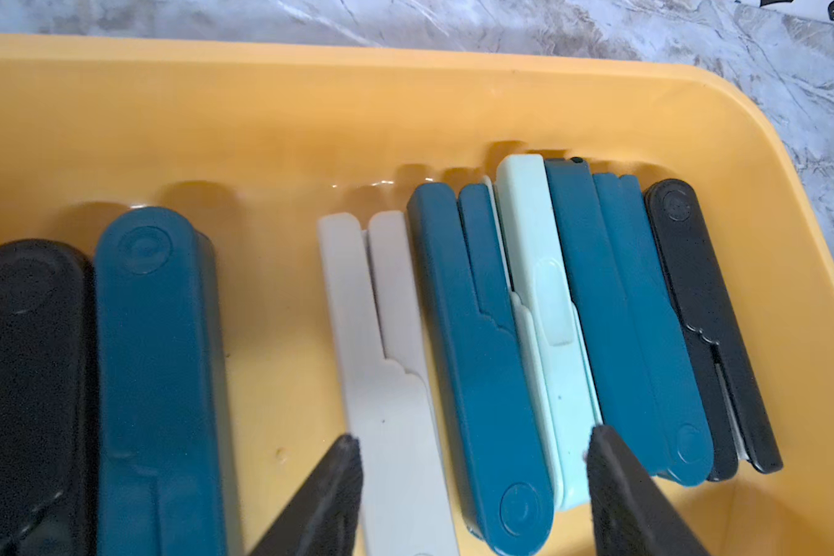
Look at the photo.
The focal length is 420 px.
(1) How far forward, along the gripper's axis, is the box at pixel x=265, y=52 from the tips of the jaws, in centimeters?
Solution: 7.3 centimeters.
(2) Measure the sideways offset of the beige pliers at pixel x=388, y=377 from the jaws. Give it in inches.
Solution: Left 1.1 inches.
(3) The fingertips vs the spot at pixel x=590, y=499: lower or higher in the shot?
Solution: Higher.
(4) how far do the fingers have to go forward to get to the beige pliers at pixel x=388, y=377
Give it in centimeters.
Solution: 4.7 centimeters.
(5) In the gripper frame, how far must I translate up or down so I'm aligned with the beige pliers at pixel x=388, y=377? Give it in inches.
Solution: Down 1.1 inches.
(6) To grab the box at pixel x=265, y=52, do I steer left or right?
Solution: Left.
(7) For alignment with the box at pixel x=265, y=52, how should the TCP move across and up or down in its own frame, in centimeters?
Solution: Left 6.2 centimeters, up 7.3 centimeters.
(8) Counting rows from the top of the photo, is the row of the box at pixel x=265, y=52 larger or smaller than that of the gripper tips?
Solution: Smaller.
